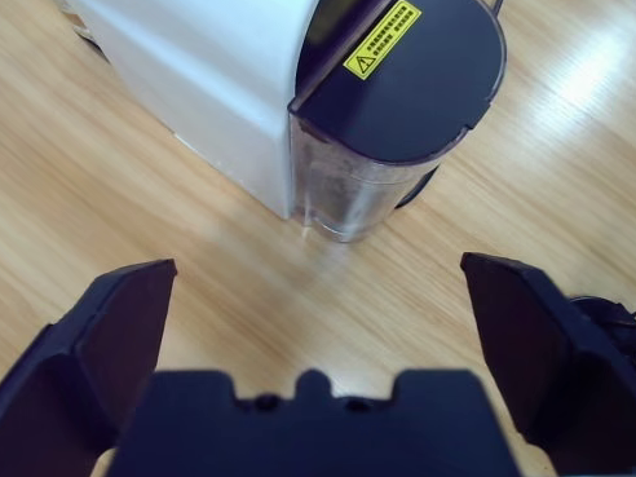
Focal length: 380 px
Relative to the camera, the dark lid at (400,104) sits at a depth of 17.2 centimetres.
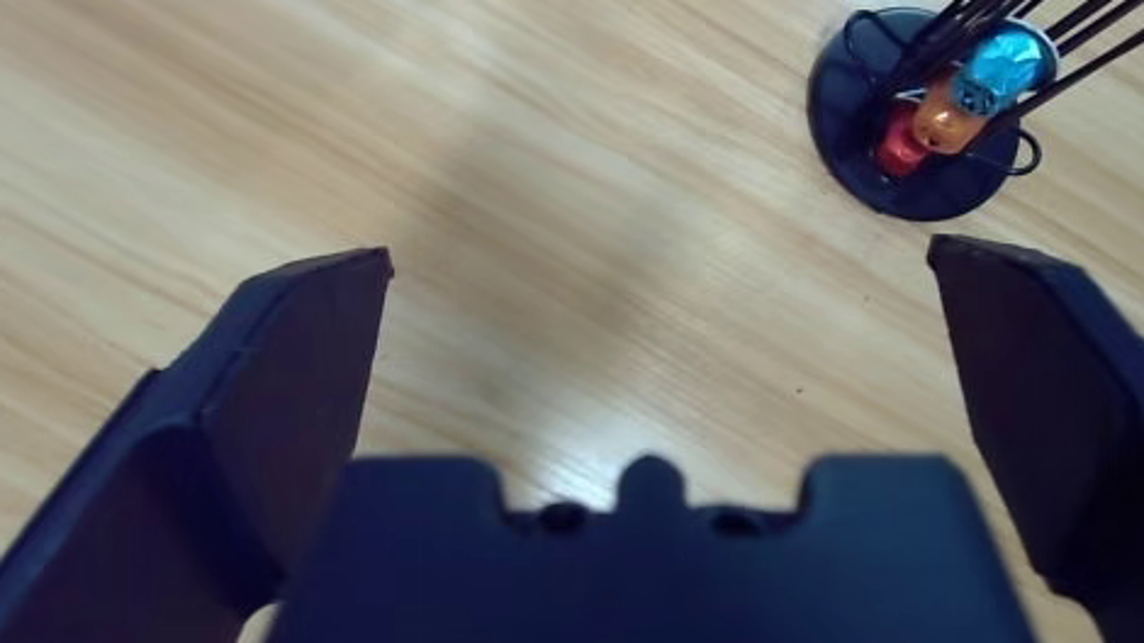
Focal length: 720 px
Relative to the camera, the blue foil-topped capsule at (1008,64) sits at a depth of 25.9 centimetres.
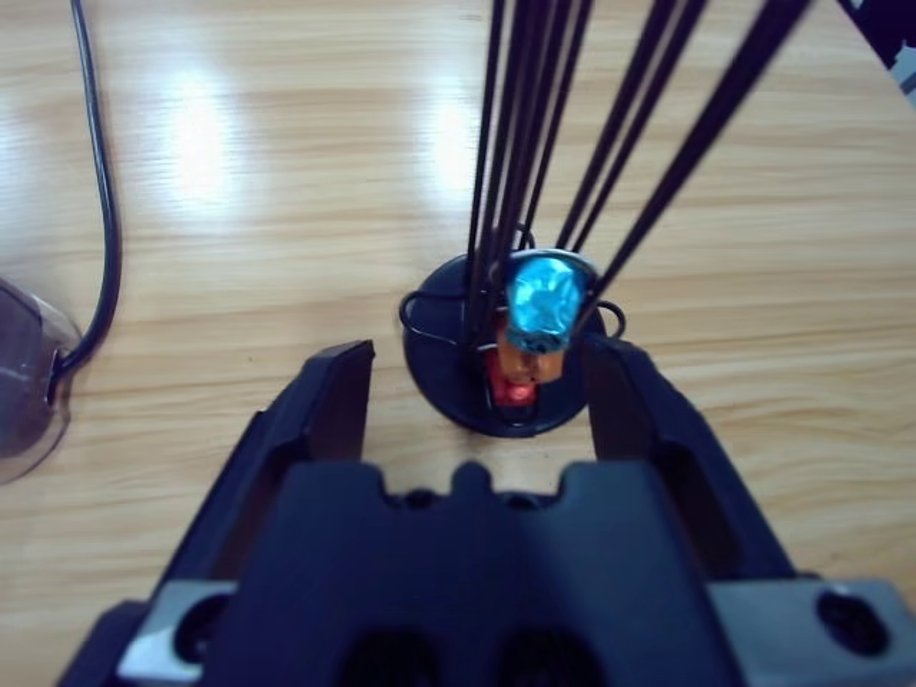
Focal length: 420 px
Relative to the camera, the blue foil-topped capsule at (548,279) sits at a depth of 12.8 centimetres.
